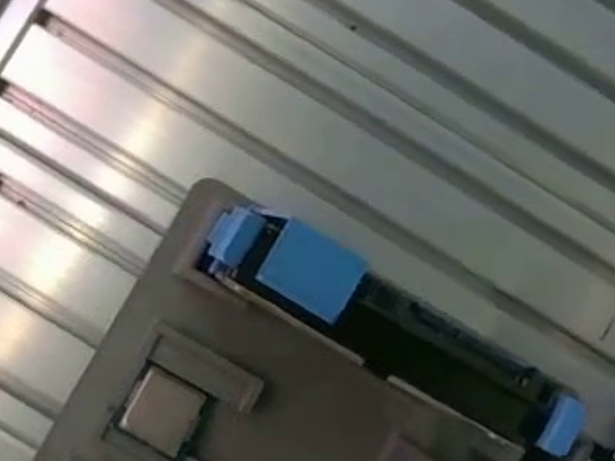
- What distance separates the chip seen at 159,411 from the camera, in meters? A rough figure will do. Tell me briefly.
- The distance from the camera to the chip seen at 159,411 is 0.35 m.
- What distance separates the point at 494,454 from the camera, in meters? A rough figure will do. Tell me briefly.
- The distance from the camera to the point at 494,454 is 0.38 m.
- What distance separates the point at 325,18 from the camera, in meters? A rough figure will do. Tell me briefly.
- The distance from the camera to the point at 325,18 is 0.39 m.
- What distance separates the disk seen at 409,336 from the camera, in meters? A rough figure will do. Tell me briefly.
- The distance from the camera to the disk seen at 409,336 is 0.23 m.
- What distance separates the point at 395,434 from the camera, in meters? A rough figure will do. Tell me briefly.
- The distance from the camera to the point at 395,434 is 0.38 m.
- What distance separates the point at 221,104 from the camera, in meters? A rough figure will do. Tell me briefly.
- The distance from the camera to the point at 221,104 is 0.38 m.
